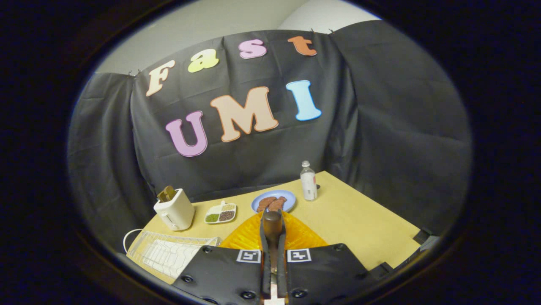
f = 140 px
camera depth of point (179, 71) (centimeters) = 64.9
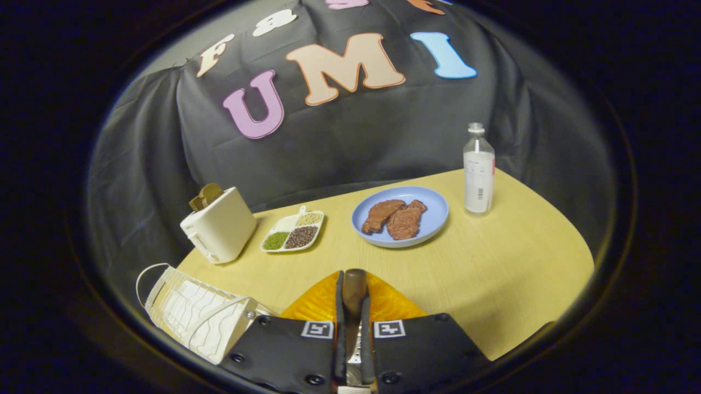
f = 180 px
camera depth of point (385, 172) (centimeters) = 64.8
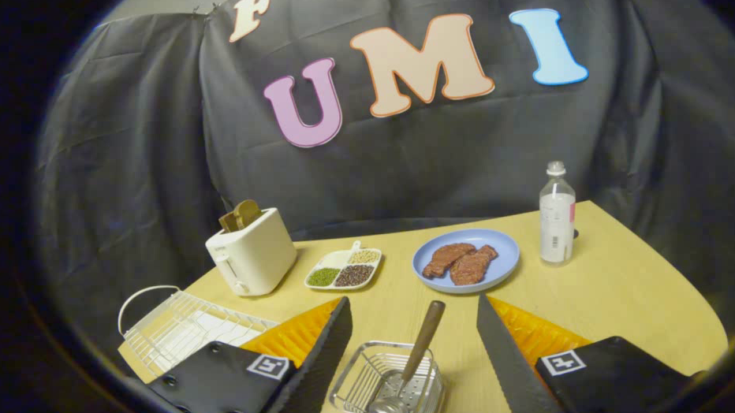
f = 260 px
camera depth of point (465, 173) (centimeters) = 69.0
